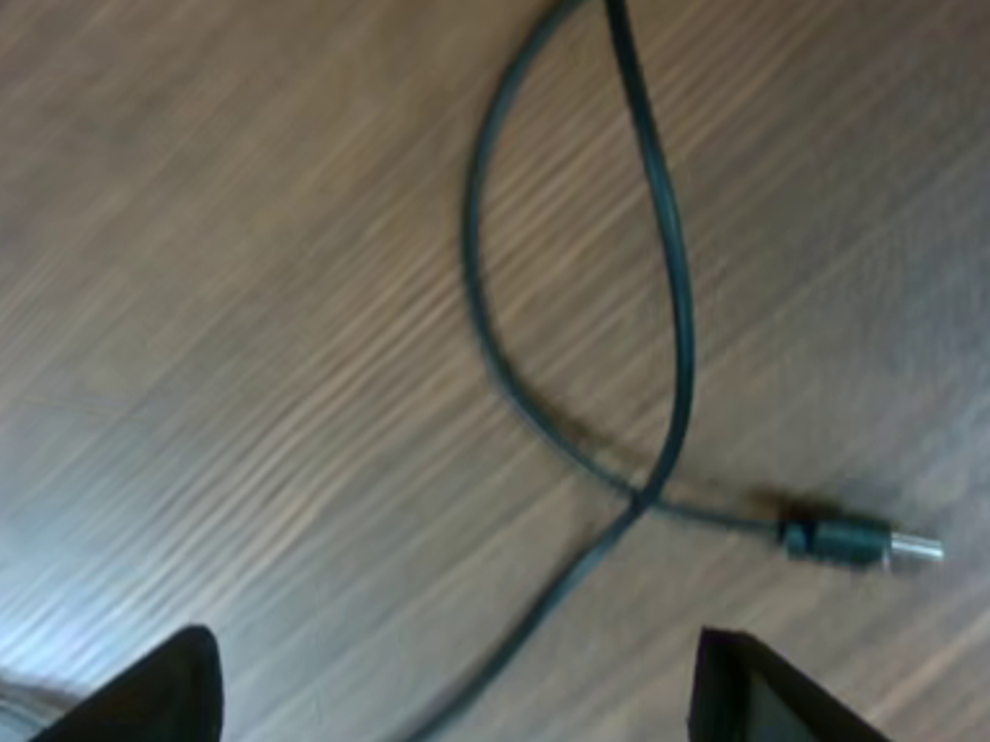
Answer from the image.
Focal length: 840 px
left or right of the gripper, the small plug located at 825,533? right
How far to go forward till I'm level with the small plug located at 825,533 (meters)? Digits only. 0.08
